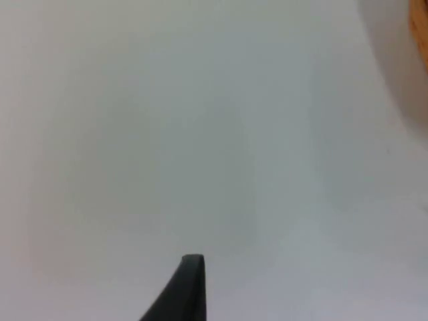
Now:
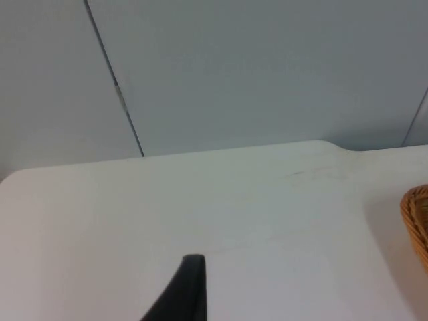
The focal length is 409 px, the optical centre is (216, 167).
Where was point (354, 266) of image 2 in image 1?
[333, 43]
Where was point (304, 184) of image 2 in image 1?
out of view
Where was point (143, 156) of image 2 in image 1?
out of view
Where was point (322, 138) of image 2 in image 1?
out of view
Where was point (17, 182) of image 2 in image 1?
out of view
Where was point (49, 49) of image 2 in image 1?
out of view
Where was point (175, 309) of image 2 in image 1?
on the gripper
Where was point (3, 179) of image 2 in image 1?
out of view
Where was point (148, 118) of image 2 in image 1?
out of view
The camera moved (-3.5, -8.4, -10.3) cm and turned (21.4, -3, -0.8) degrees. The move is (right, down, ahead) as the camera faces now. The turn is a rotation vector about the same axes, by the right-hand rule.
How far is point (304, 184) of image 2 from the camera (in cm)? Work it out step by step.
In image 1: out of view, so can't triangulate
Depth by eye: about 56.2 cm
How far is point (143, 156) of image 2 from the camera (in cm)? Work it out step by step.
In image 1: out of view, so can't triangulate
Depth by eye: about 60.8 cm
